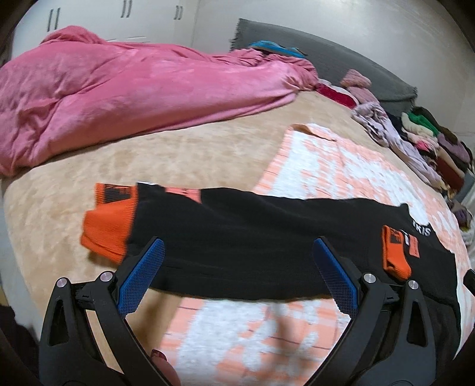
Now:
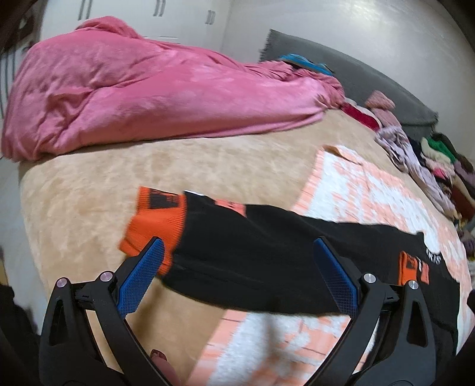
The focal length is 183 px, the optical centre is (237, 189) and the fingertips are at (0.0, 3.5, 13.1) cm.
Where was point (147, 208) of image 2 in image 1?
[103, 203]
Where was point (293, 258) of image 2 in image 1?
[253, 241]
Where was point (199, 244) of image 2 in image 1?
[150, 232]
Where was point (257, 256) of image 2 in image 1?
[212, 240]
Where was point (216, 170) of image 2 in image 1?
[176, 160]
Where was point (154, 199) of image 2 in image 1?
[109, 193]
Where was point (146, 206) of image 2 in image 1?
[101, 201]
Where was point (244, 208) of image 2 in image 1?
[199, 193]
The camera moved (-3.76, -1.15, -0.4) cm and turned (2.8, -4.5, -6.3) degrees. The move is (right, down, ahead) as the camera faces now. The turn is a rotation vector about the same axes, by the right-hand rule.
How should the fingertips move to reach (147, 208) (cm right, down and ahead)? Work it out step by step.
Match in image 1: (103, 203)
Lens distortion: too large to triangulate
Depth ~ 16.4 cm
Right of the camera ~ -8.8 cm
Down from the camera ~ 1.9 cm
Offset = (right, down, depth) - fingertips = (-8.8, 1.9, 16.4) - (0.0, 3.5, 13.1) = (-8.8, -1.6, 3.3) cm
If I closed now, would that point be between the fingertips? no
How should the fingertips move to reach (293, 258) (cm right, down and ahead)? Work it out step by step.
Match in image 1: (253, 241)
Lens distortion: too large to triangulate
Depth ~ 18.4 cm
Right of the camera ~ 6.2 cm
Down from the camera ~ 7.6 cm
Offset = (right, down, depth) - fingertips = (6.2, 7.6, 18.4) - (0.0, 3.5, 13.1) = (6.2, 4.1, 5.3) cm
If I closed now, would that point be between the fingertips? no
